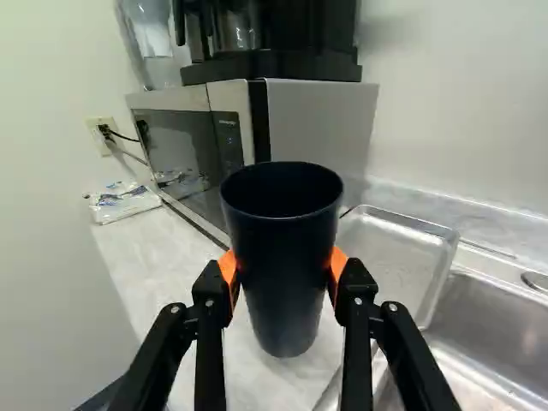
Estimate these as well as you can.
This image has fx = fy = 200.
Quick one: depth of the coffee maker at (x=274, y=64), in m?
0.275 m, roughly.
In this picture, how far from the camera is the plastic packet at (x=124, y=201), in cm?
That's 61.2 cm.
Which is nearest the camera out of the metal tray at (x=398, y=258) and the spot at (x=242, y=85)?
It's the spot at (x=242, y=85).
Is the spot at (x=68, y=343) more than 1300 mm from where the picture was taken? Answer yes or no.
no
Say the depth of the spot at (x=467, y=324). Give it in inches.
About 15.9 in.
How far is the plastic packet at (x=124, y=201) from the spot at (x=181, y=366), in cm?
~53.8 cm
